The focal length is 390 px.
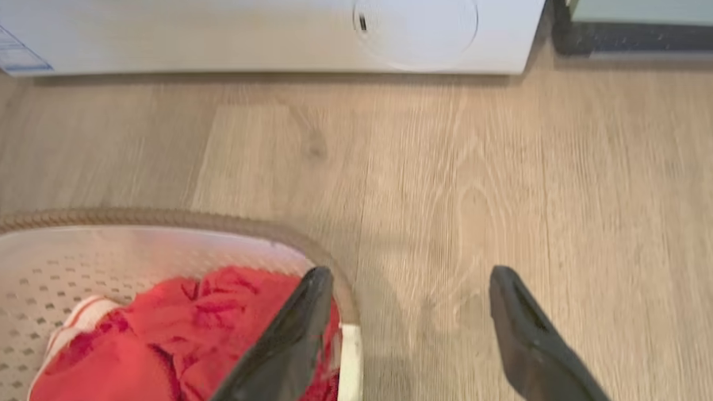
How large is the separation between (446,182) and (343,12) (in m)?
0.183

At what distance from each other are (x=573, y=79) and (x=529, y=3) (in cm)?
14.3

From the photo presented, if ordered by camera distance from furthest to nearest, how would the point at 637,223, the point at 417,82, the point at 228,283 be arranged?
the point at 417,82, the point at 637,223, the point at 228,283

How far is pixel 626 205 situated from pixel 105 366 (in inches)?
18.53

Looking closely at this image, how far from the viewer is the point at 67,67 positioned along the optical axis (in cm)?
48.5

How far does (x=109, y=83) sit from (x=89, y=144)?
3.36 inches

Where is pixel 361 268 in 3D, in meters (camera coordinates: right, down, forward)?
(0.005, 0.065, 0.378)

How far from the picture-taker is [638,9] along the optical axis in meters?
0.314

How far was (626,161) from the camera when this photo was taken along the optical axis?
0.370 m

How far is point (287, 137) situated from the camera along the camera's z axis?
1.466ft

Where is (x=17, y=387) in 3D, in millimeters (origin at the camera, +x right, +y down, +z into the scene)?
(-255, 141, 312)

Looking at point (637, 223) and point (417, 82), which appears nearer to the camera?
point (637, 223)

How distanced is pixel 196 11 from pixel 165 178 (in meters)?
0.180

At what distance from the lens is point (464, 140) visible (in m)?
0.408

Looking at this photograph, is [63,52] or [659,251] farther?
[63,52]

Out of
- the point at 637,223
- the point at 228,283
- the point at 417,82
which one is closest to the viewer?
the point at 228,283

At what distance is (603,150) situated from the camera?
0.378m

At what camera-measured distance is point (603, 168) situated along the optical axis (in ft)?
1.217

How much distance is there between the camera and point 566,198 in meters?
0.366

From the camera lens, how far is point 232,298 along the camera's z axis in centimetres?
29.3

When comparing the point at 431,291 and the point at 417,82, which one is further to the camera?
the point at 417,82

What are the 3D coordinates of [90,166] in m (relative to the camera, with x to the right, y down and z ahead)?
(-0.302, -0.039, 0.482)

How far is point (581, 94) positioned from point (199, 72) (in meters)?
0.425
